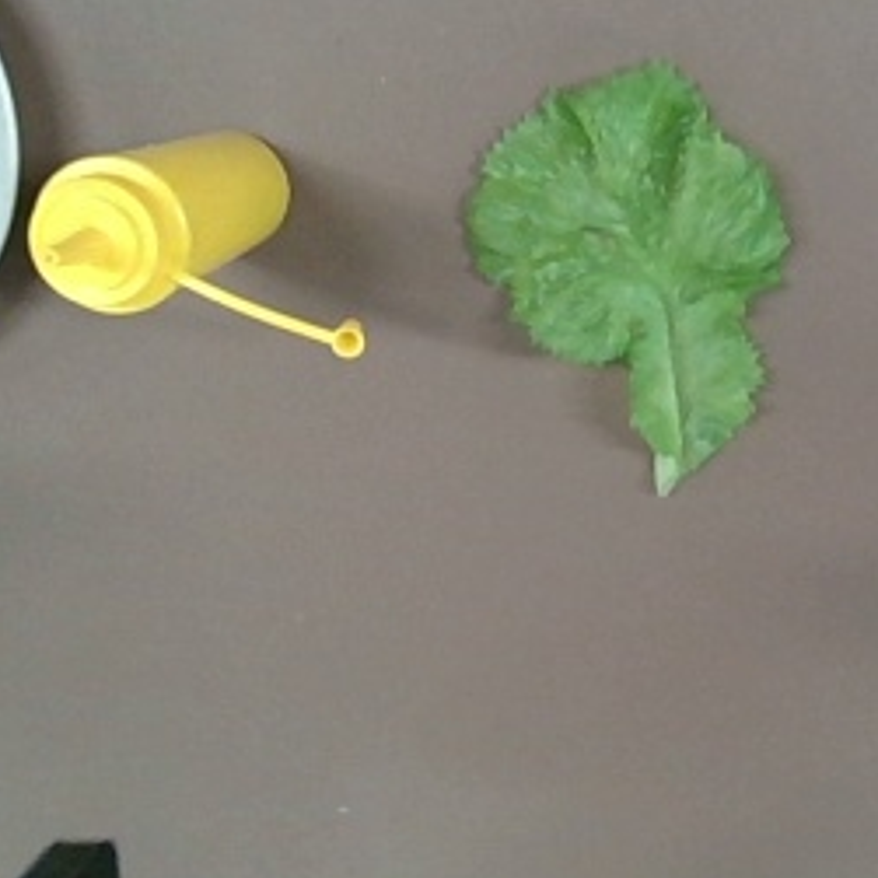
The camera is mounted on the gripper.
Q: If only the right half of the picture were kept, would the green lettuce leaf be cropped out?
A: no
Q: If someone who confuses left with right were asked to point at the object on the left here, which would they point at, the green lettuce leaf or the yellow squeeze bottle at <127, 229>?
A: the green lettuce leaf
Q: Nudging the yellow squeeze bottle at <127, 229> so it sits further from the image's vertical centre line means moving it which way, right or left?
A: left
